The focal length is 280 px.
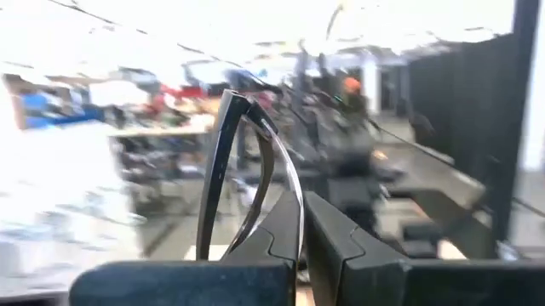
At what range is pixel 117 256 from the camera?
0.31m

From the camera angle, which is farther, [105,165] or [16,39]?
[16,39]

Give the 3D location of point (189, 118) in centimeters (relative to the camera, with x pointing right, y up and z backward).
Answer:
(-90.1, 39.1, -290.5)

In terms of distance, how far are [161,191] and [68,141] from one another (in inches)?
125.09

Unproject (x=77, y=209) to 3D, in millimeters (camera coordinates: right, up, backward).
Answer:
(-198, -54, -273)

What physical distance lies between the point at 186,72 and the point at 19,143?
11.231 feet

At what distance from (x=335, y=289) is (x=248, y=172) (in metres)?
1.08

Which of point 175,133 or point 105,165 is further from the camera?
point 175,133

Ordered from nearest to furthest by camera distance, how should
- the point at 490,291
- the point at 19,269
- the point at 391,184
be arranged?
1. the point at 490,291
2. the point at 19,269
3. the point at 391,184

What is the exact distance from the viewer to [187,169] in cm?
319.3

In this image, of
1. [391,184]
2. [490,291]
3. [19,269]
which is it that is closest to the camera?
[490,291]

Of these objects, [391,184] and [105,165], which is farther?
[391,184]

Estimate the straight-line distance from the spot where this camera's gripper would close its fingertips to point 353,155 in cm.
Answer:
26.2

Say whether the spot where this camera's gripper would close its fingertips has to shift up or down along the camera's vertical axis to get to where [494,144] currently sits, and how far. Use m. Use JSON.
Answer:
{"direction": "up", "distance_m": 0.041}

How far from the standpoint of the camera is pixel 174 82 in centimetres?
339.6

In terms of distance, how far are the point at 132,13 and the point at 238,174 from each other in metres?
3.11

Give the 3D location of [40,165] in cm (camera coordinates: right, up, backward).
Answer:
(-20.9, -0.9, -24.3)

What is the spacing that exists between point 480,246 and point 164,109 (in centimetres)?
316.5

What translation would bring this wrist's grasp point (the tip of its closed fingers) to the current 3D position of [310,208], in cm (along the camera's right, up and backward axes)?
(0.1, 0.2, 2.1)

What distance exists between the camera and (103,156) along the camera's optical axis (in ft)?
1.06

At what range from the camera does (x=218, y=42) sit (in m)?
3.30

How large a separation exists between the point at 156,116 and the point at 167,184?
79.9 cm

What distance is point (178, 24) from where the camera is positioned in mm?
3249

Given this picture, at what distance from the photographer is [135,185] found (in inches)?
124.57

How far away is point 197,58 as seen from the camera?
3347 mm

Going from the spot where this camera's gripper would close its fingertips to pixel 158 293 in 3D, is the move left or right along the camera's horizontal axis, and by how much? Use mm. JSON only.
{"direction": "left", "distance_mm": 25}

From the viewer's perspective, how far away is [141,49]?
129.61 inches
